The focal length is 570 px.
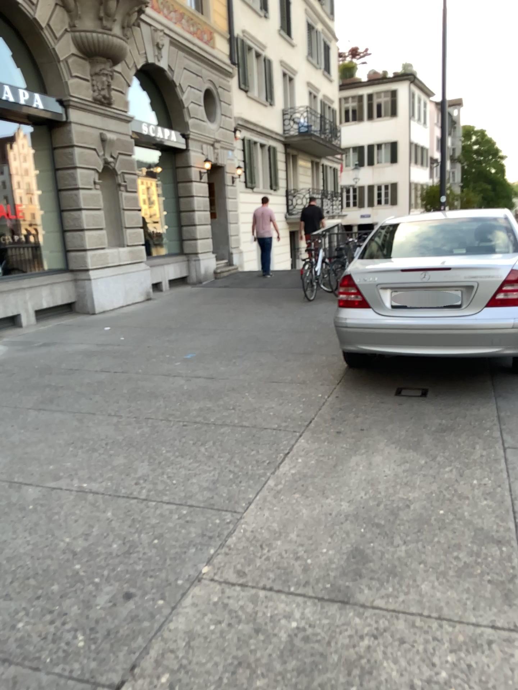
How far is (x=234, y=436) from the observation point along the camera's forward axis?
3834 mm

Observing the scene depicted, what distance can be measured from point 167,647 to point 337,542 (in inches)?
34.9

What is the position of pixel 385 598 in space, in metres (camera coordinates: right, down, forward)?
(0.47, 0.96, 2.14)

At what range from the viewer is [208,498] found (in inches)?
117

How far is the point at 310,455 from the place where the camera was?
3.48 m

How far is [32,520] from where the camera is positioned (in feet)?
9.34

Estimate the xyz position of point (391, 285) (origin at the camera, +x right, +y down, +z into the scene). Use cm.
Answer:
(102, -44, 442)

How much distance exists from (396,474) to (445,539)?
26.5 inches

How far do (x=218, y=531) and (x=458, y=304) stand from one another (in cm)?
262

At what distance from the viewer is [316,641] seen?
1943mm

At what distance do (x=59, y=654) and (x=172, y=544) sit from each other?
70 cm

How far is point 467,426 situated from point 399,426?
44 centimetres

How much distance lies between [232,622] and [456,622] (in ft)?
2.59

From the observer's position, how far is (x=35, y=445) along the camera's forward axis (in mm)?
3818

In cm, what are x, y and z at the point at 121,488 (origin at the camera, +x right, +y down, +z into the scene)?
(-76, 80, 314)

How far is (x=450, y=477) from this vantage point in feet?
10.2

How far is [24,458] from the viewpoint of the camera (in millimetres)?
3611

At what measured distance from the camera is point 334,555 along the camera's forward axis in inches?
95.6
